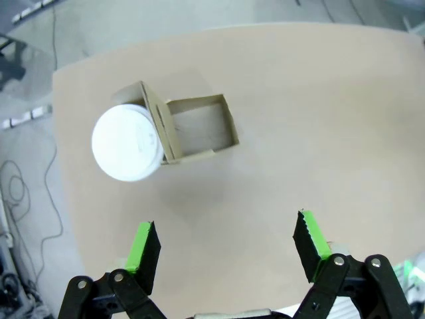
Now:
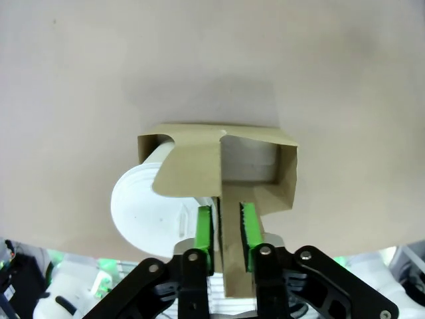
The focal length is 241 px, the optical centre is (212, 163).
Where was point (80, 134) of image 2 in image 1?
[249, 208]
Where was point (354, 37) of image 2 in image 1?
[402, 102]
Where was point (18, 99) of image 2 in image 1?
[169, 184]
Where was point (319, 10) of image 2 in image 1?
[383, 90]
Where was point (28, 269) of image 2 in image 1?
out of view
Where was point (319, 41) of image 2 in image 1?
[387, 111]
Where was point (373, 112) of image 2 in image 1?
[420, 146]
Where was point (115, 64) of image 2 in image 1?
[275, 148]
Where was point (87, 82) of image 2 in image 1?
[252, 164]
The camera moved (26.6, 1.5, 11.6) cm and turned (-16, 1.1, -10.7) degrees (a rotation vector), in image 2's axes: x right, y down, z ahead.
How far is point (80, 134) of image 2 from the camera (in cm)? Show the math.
In image 1: (249, 208)
Lens distortion: too large to triangulate
Estimated depth ≈ 34.3 cm
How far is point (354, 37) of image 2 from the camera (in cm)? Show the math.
In image 1: (402, 102)
Lens distortion: too large to triangulate
Estimated depth ≈ 29.3 cm
